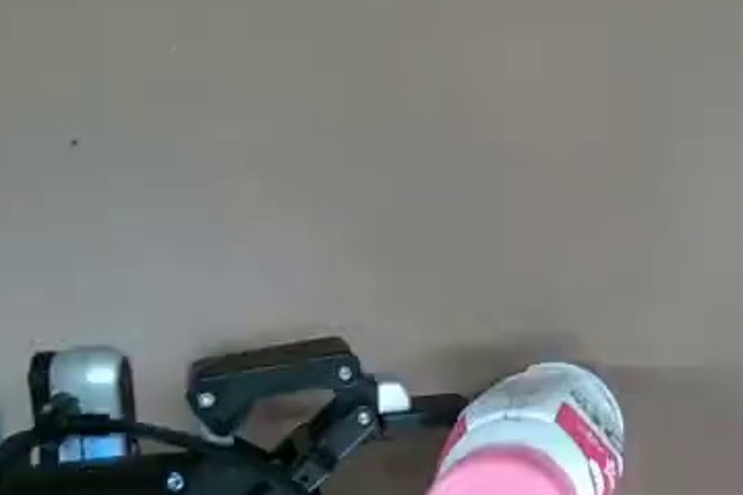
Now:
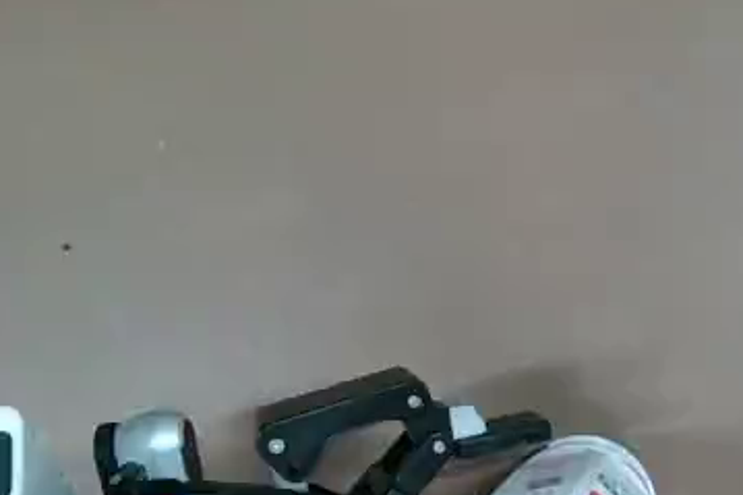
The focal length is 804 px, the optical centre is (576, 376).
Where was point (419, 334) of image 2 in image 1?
[413, 254]
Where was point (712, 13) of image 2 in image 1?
out of view
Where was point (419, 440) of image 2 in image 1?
moved
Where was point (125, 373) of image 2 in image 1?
[127, 268]
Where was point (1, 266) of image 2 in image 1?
[10, 152]
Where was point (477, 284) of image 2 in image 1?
[472, 211]
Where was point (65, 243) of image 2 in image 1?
[75, 135]
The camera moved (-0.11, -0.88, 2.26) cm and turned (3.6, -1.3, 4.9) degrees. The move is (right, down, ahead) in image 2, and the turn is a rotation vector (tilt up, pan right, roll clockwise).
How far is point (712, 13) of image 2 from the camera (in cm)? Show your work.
In image 1: out of view, so can't triangulate
Estimated depth ≈ 35.9 cm
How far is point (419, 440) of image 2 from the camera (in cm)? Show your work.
In image 1: it moved, so can't triangulate
Estimated depth ≈ 25.4 cm
